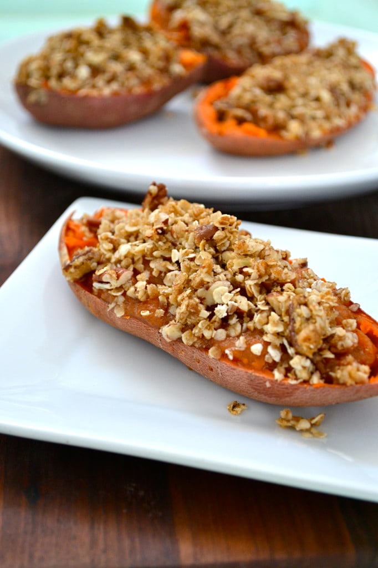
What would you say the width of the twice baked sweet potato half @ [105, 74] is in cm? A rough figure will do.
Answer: 6
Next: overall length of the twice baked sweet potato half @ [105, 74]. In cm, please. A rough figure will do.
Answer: 11
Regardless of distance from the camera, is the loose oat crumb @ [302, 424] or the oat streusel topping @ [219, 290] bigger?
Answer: oat streusel topping
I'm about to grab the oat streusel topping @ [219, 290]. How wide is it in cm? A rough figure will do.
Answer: 5
